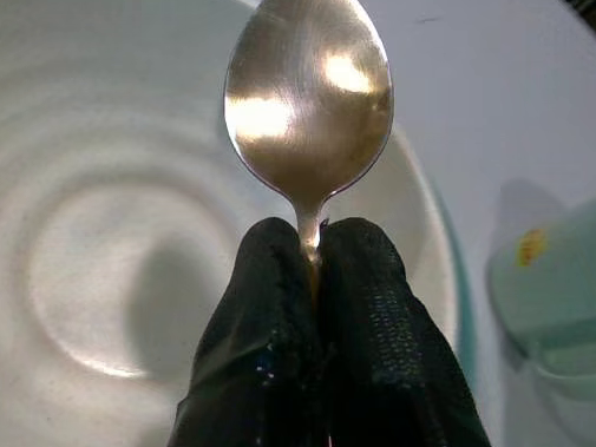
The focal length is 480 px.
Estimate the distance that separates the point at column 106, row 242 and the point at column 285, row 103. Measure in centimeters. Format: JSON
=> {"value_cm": 7.6}
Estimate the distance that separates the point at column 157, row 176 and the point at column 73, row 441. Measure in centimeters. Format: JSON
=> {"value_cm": 8.3}
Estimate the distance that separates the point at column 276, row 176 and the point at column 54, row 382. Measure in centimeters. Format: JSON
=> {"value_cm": 8.4}
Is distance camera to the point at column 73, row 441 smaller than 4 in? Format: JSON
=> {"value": false}
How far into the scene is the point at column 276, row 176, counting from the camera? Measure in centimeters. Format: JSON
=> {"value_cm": 10.9}
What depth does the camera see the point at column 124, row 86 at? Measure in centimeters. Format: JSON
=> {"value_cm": 15.6}
